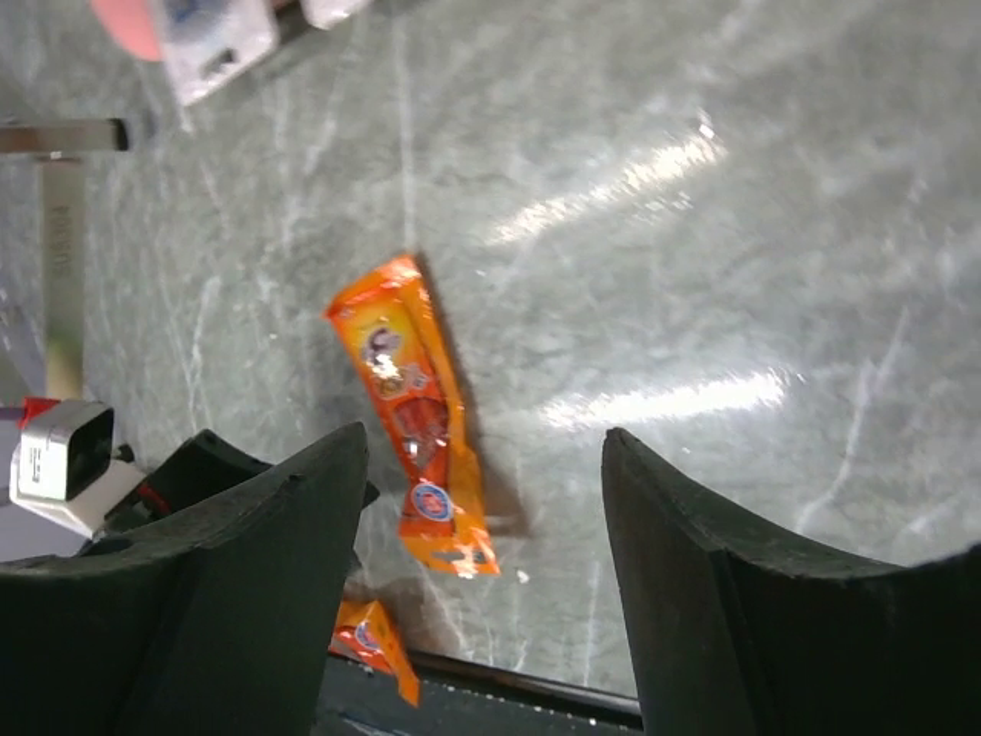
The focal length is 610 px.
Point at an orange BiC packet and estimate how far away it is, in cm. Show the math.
Location: (383, 318)
Edges: (366, 274), (468, 575)
Apparent size = sqrt((468 - 366)^2 + (575 - 274)^2) = 318 px
Actual size: about 18.0 cm
Depth = focal length * actual size / apparent size = 610 * 18.0 / 318 = 34.5 cm
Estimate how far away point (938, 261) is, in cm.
19.8
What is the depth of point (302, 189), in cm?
37.2
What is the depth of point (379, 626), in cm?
41.3
